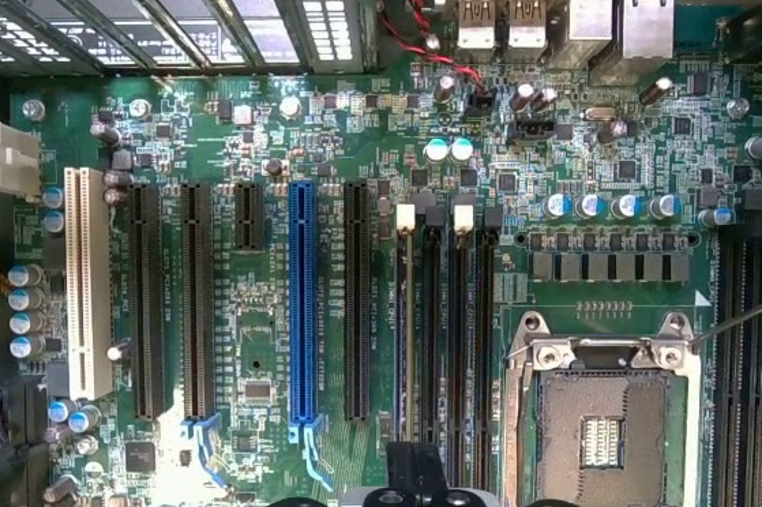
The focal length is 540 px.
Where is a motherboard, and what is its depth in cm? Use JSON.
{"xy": [304, 273], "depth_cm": 20.1}
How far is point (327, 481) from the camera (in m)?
0.200
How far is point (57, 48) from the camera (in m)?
0.181
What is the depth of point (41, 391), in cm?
20.6
